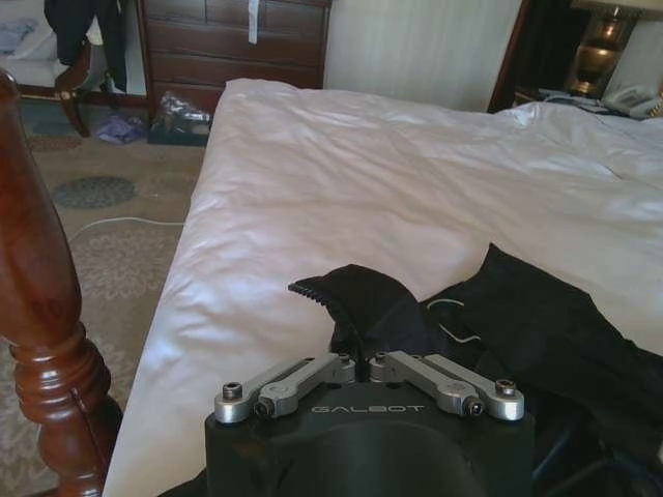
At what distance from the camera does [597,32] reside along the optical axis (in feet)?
7.120

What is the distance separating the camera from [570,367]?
0.390 metres

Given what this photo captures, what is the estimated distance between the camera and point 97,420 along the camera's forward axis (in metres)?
0.556

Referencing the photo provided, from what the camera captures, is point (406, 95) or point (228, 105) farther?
point (406, 95)

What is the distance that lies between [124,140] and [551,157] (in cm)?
234.5

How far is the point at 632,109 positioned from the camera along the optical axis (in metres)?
1.963

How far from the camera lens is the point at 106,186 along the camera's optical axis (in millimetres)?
1976

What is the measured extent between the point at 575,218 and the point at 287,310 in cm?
61.6

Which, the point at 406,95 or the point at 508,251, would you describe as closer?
the point at 508,251

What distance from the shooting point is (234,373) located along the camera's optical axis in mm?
374

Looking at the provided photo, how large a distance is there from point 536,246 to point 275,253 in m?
0.430

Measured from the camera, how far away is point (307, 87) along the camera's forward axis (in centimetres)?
282.1

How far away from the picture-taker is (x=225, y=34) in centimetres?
256.5

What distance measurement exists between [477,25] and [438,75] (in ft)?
1.497

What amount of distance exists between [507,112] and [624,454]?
1.581 m

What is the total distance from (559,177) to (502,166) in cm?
13.8

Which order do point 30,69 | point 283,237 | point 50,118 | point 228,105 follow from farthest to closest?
point 50,118
point 30,69
point 228,105
point 283,237

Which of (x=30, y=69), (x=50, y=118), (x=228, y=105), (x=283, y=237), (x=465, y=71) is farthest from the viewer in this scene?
(x=465, y=71)

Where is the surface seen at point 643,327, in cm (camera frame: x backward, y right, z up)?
(-53.8, 41.2, -9.8)

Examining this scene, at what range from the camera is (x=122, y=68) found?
7.486 ft

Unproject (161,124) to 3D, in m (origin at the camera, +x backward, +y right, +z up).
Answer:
(-2.584, -1.096, 0.824)

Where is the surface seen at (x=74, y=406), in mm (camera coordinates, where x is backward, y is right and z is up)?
(-520, -333, -196)

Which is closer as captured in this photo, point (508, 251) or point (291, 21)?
point (508, 251)
